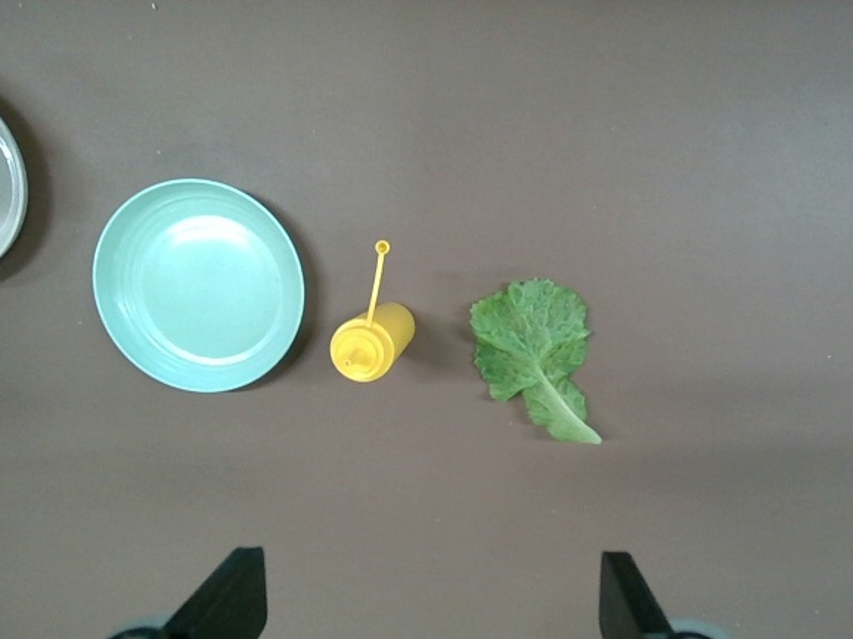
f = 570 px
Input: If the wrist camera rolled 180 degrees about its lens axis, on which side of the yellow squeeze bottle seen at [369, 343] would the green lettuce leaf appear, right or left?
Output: left
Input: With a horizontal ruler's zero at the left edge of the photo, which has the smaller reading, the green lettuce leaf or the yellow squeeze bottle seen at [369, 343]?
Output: the yellow squeeze bottle
